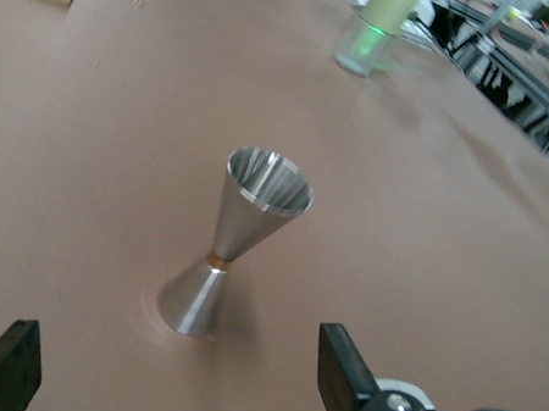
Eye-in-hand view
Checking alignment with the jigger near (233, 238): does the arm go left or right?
right

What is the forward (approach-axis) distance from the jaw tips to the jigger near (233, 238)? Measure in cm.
8.8

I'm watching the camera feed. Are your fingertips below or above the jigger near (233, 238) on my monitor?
below

